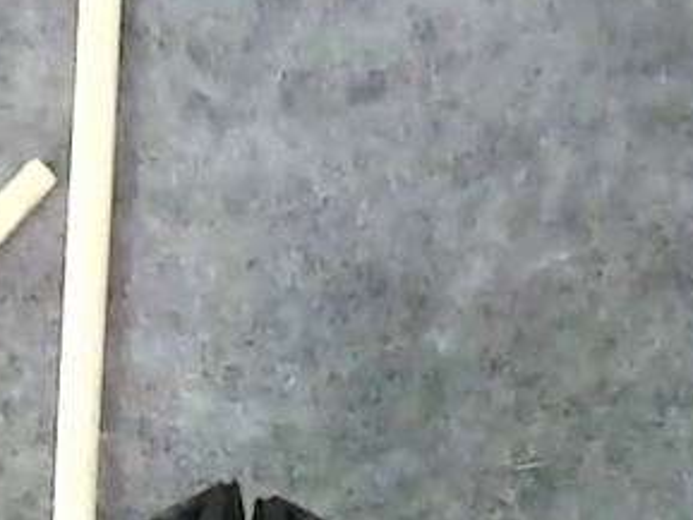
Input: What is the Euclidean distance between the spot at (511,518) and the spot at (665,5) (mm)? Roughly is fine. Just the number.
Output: 73
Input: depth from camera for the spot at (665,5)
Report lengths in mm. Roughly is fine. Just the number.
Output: 155
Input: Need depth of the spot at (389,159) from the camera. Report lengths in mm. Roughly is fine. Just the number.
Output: 153
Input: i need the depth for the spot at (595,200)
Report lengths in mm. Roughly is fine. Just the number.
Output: 153
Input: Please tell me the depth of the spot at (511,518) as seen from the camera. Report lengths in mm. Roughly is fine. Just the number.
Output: 150
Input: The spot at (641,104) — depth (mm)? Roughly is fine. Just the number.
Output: 154
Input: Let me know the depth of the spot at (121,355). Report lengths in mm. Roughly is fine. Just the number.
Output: 150
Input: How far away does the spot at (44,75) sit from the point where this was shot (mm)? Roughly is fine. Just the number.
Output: 152
